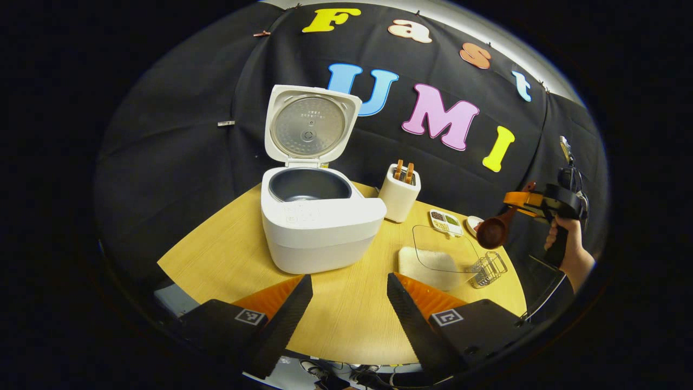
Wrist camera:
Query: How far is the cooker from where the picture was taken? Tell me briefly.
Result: Around 25 cm.
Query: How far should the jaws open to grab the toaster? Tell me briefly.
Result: Around 12 cm across.
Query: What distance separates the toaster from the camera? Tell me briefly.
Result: Estimated at 54 cm.
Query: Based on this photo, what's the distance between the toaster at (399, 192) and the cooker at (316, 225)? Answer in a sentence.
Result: It's about 36 cm.
